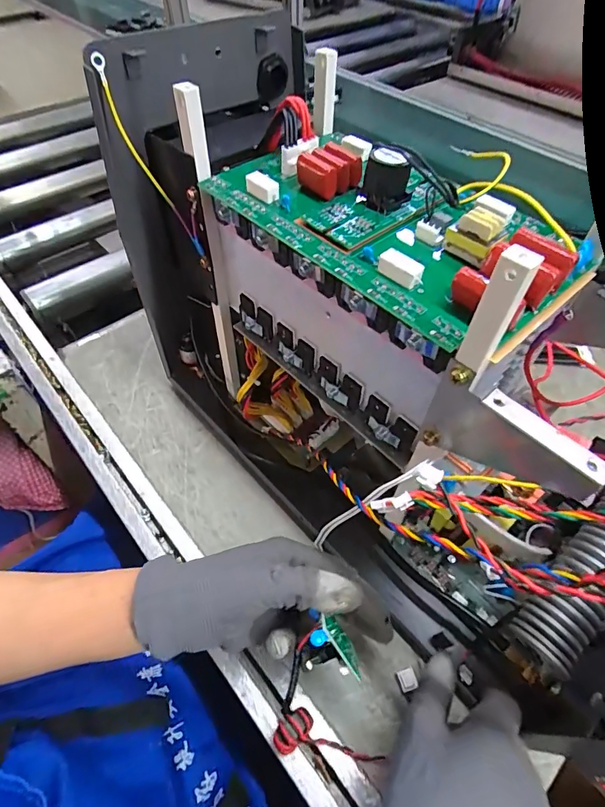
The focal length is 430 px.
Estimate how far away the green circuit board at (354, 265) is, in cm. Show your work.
Opposite edges: (206, 179), (464, 335)
Real span ~ 17.1 cm
Apparent span = sqrt((464 - 206)**2 + (335 - 179)**2) = 301 px
Distance from the camera = focal length * real span / apparent span = 430 * 17.1 / 301 = 24.4 cm
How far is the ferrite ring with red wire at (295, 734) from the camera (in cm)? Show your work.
Opposite edges: (289, 711), (289, 754)
Real span ~ 3.0 cm
Apparent span = 754 - 711 = 43 px
Distance from the camera = focal length * real span / apparent span = 430 * 3.0 / 43 = 30.0 cm
